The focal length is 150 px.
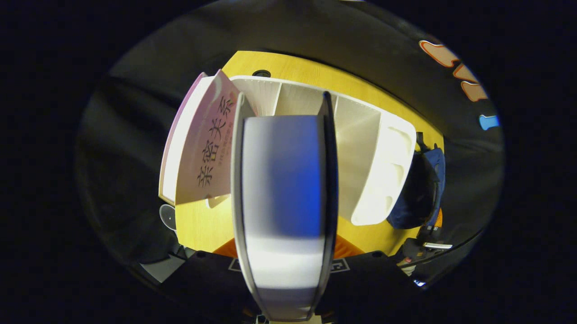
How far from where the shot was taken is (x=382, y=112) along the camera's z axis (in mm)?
198

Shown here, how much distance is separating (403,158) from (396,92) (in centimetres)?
34.8

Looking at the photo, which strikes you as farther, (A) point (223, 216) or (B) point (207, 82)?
(A) point (223, 216)

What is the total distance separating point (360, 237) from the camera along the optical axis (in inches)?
16.23

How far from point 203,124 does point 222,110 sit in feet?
0.122

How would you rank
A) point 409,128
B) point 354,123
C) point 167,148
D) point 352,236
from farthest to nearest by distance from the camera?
point 352,236, point 354,123, point 409,128, point 167,148

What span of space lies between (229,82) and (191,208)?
39.5 centimetres

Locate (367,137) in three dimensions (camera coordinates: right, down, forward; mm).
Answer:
(145, -57, 234)

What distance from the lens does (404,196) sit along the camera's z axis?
0.376m

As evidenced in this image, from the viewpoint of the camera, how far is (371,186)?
220 millimetres

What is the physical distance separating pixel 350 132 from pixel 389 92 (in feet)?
1.055

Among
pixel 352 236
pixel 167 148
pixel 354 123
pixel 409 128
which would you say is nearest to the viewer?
pixel 167 148

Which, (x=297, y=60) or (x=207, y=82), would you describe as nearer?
(x=207, y=82)

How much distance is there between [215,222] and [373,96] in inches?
26.57

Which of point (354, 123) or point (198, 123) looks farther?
point (354, 123)

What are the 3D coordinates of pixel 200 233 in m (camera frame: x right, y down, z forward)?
(-0.279, 0.247, 0.346)

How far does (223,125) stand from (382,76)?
1.513 ft

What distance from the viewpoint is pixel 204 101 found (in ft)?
0.385

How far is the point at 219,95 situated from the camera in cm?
13.5

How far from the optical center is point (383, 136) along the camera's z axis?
0.209m

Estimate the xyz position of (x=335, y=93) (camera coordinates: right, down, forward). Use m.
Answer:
(0.072, -0.126, 0.191)

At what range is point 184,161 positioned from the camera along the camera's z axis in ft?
0.375

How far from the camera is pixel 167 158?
111mm
